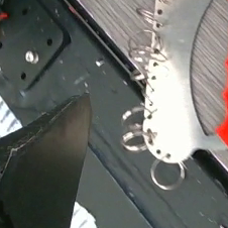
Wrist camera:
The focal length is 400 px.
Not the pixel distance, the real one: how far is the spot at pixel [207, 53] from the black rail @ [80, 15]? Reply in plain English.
My estimate is 123 mm.

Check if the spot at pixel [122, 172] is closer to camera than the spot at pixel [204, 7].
Nope.

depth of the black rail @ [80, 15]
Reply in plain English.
The camera is 340 mm from the black rail @ [80, 15].

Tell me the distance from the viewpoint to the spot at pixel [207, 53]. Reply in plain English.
It's 275 mm away.

